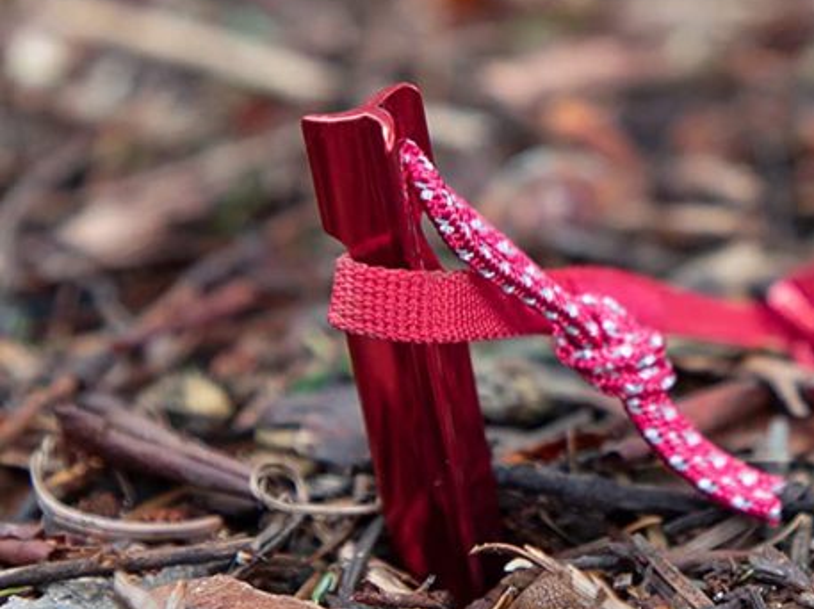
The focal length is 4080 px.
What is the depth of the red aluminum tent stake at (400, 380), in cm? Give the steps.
Opposite edges: (361, 107), (459, 604)
Actual span ≈ 5.8 cm
Span in pixels = sqrt((459 - 361)^2 + (604 - 107)^2) = 507 px
Depth = focal length * actual span / span in pixels = 4080 * 5.8 / 507 = 46.7 cm
